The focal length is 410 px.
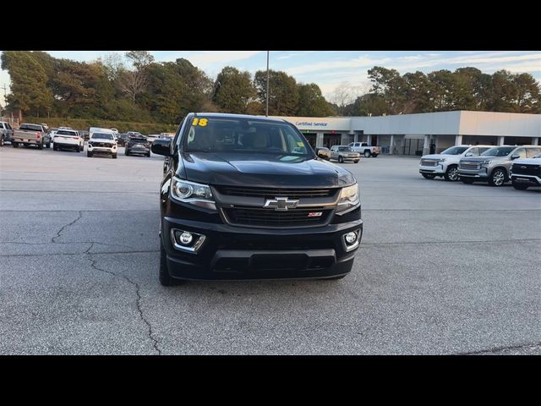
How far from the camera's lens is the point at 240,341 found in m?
3.30

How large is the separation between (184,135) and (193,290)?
6.53 ft

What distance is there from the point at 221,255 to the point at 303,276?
82cm

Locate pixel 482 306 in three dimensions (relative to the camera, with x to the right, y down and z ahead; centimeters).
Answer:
(219, 107, 422)

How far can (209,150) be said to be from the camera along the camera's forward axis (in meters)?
4.87

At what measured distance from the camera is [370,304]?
4164mm

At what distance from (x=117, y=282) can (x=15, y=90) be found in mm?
88876

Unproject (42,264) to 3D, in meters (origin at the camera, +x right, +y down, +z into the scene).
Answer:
(-2.77, 0.75, 4.97)

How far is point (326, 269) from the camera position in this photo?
3.86 m

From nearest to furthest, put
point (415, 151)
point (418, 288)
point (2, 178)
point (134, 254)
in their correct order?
point (418, 288) → point (134, 254) → point (2, 178) → point (415, 151)

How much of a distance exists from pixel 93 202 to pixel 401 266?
7138mm

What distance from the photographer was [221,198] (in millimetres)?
3600

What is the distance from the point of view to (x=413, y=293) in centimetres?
455

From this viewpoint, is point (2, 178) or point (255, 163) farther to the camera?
point (2, 178)

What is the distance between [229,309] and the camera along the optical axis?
3.87 m

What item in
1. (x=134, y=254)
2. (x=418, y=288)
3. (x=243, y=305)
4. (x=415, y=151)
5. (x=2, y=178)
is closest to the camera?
(x=243, y=305)

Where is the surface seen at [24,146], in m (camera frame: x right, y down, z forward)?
(-19.23, -4.40, 31.98)

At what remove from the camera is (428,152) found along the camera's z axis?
55.2m

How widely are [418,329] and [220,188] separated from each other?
2.16 metres

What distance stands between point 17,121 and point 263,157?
85.5m

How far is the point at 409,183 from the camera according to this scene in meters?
18.2

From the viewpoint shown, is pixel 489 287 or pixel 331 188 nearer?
pixel 331 188
